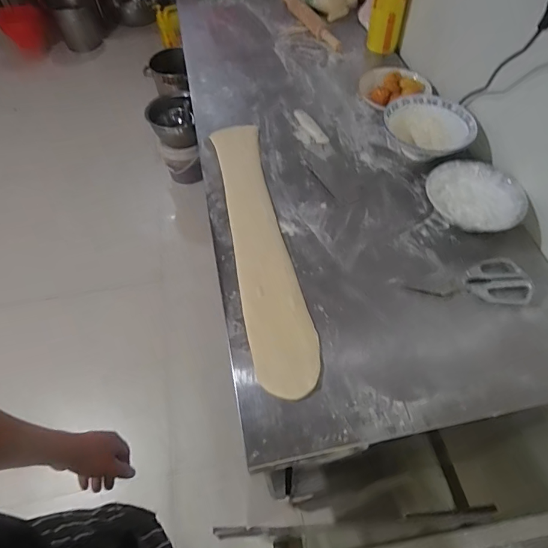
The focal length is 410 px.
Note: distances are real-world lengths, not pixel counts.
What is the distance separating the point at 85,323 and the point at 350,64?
4.412ft

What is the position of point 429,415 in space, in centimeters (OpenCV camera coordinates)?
(22.6, 20.6, 59.4)

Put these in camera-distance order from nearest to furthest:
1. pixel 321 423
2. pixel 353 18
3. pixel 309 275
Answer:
pixel 321 423
pixel 309 275
pixel 353 18

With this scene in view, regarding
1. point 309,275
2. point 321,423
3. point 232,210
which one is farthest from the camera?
point 232,210

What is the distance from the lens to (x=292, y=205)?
827mm

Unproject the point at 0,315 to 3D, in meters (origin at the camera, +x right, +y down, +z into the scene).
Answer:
(-1.058, 0.161, 1.574)

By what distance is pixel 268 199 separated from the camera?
839mm

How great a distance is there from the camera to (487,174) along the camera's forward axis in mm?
807

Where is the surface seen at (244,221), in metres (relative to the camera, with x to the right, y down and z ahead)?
(-0.059, -0.104, 0.805)

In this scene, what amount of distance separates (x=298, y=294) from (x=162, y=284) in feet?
3.672

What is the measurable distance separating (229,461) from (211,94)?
3.842ft

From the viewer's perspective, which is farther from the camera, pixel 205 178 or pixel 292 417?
pixel 205 178

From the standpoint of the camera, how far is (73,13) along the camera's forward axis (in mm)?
2119

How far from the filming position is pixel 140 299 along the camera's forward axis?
1.685 meters

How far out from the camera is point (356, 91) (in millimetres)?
1022

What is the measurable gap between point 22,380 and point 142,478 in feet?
1.951

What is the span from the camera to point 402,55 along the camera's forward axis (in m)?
1.173

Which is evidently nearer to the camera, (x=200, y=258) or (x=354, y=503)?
(x=354, y=503)

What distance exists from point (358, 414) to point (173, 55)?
1990mm

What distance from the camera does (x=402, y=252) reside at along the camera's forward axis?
767 millimetres

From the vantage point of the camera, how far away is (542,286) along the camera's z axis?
701 mm

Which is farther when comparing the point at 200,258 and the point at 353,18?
the point at 200,258

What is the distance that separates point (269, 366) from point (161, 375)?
108.9 centimetres
